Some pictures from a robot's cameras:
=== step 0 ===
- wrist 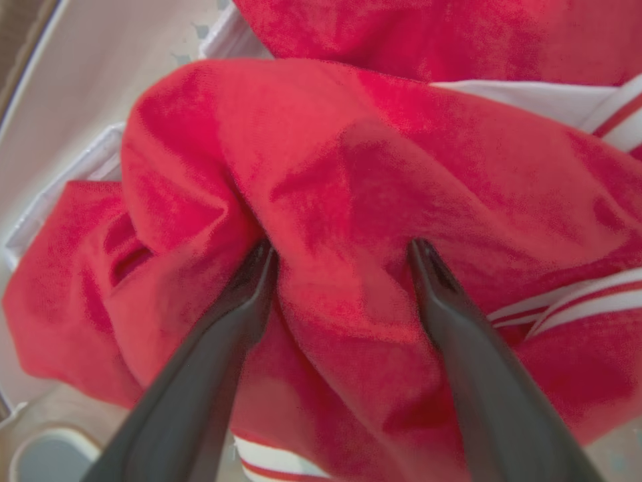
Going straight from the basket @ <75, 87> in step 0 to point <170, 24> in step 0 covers 3 cm.
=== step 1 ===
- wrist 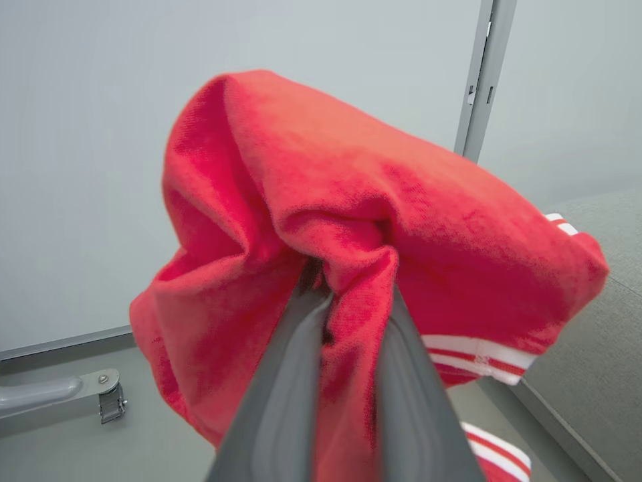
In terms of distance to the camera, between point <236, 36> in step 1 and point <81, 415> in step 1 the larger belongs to point <81, 415> in step 1.
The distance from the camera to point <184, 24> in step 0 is 10 cm.
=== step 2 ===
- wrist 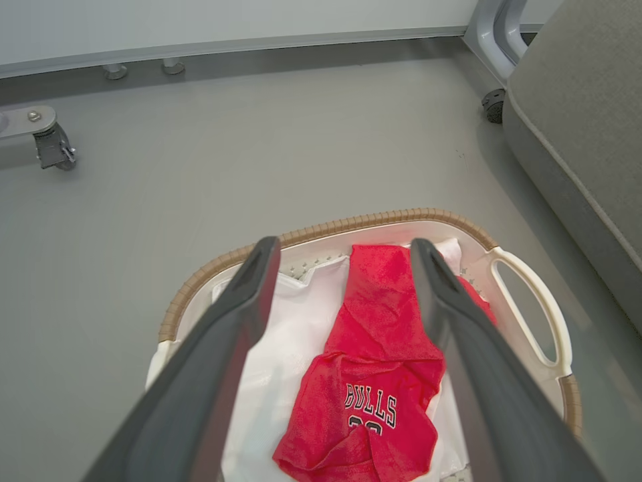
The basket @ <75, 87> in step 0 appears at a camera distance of 10 cm.
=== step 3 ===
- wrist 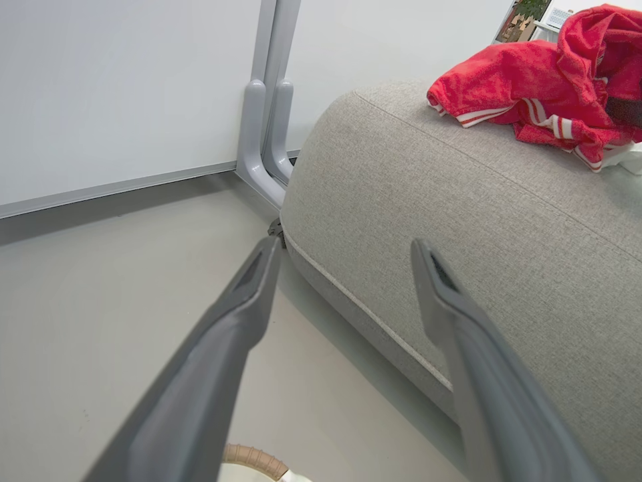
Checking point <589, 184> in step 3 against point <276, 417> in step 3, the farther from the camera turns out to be point <276, 417> in step 3.
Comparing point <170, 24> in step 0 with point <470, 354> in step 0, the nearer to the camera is point <470, 354> in step 0.
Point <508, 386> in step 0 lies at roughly 6 cm from the camera.
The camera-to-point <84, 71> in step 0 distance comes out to 9 cm.
